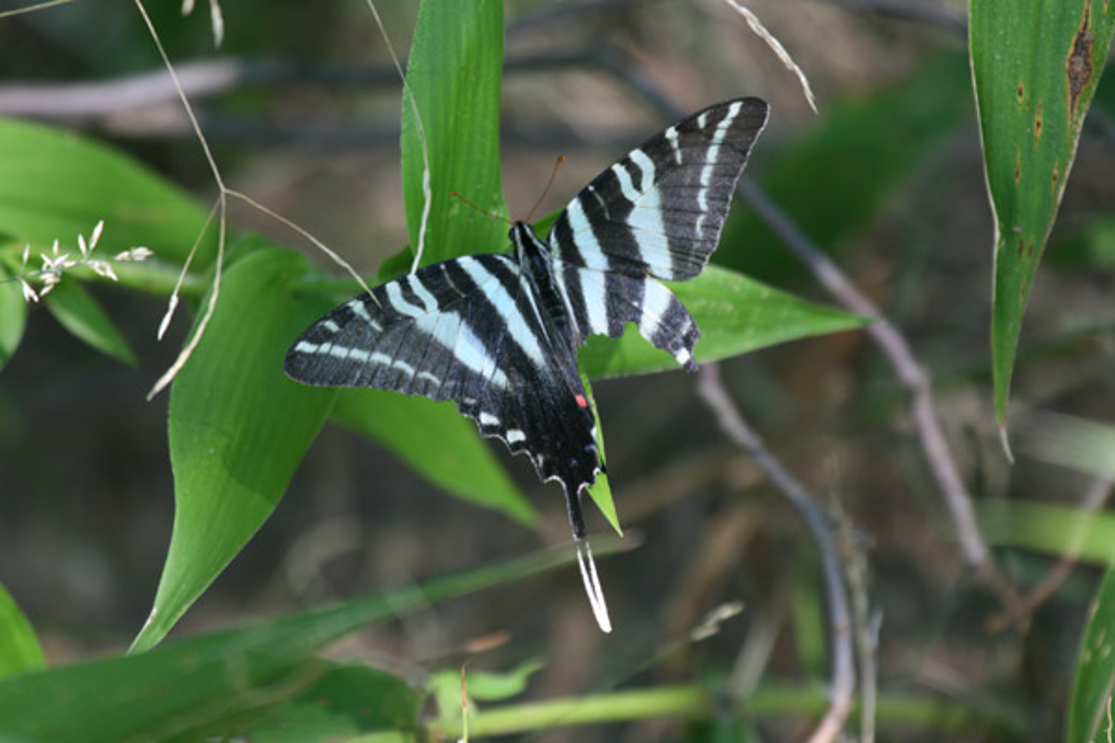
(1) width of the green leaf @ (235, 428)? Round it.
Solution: 2cm
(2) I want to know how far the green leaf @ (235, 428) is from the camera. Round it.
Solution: 20cm
